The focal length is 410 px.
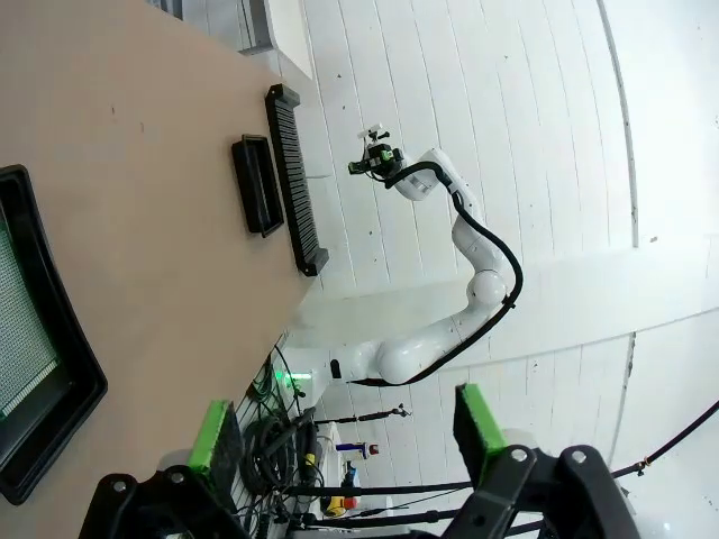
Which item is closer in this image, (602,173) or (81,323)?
(81,323)

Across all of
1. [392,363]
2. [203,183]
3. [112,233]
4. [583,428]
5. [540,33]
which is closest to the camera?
[112,233]

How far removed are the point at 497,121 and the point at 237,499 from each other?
6.395ft

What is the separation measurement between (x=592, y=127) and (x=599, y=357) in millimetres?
1372

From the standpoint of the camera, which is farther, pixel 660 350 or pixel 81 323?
pixel 660 350

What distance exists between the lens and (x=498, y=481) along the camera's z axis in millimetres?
107

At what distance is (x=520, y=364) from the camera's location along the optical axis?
7.335 feet

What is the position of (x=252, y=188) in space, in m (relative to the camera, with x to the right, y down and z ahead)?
(-0.185, -0.151, 0.679)

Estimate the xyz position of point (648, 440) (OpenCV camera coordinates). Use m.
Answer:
(2.213, 1.265, 2.338)

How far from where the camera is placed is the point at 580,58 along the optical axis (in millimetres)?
1724

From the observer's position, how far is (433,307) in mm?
2181

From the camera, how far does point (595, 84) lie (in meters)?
1.75

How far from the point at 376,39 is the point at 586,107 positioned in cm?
116.7

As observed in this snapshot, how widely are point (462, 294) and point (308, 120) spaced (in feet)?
4.05

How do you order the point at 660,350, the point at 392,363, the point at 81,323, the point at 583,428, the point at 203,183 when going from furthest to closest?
the point at 583,428
the point at 660,350
the point at 392,363
the point at 203,183
the point at 81,323

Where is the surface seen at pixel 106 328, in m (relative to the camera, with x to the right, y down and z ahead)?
(-0.233, 0.050, 0.323)

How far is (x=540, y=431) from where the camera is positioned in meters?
2.38

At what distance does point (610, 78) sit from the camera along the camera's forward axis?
5.662 ft

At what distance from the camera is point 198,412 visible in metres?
0.46

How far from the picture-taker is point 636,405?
7.406 feet

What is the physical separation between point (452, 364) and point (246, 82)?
190.6 cm

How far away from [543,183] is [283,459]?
1786 mm

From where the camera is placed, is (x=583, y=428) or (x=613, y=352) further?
(x=583, y=428)
